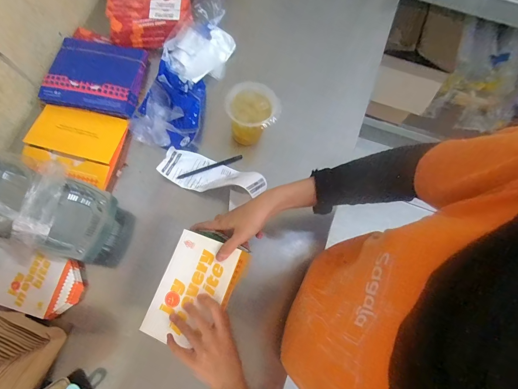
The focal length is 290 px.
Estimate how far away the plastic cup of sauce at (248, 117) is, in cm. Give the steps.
Edge pixels: (251, 81), (251, 146)
True size ≈ 12.1 cm
Apparent size = 146 - 81 = 65 px
Distance = focal length * true size / apparent size = 290 * 12.1 / 65 = 54.0 cm
